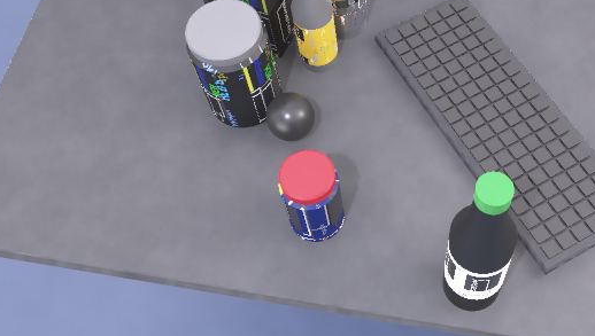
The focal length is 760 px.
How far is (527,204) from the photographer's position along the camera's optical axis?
80.4cm

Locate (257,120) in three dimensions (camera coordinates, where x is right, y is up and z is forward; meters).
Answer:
(-0.046, 0.056, 0.895)

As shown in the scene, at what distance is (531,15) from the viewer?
0.935 metres

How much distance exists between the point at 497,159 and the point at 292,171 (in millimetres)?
243

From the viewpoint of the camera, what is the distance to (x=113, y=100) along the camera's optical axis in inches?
37.41

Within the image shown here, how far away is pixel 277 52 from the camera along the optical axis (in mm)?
939

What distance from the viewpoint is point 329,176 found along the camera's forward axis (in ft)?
2.432

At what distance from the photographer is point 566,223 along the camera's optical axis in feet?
2.579

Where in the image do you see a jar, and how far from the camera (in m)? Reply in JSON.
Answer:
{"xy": [311, 195], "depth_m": 0.734}

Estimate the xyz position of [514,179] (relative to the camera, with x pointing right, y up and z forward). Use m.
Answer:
(0.238, -0.013, 0.819)

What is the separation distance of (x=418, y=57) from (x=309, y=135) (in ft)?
0.539

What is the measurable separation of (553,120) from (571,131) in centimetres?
2.3

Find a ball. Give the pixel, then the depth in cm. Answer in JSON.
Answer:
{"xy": [290, 116], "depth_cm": 84.6}

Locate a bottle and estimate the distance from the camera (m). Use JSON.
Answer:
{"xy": [314, 22], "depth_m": 0.845}

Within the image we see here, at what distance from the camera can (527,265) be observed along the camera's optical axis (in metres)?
0.788

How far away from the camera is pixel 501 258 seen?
0.649m
